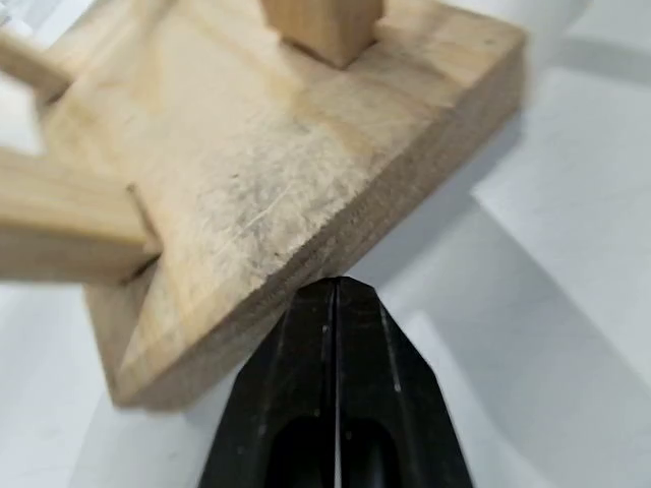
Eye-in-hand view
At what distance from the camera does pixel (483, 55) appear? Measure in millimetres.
83
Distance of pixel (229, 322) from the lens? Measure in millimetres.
86
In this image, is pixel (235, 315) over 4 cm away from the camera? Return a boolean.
True
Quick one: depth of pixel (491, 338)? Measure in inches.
3.4
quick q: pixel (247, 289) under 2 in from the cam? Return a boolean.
False
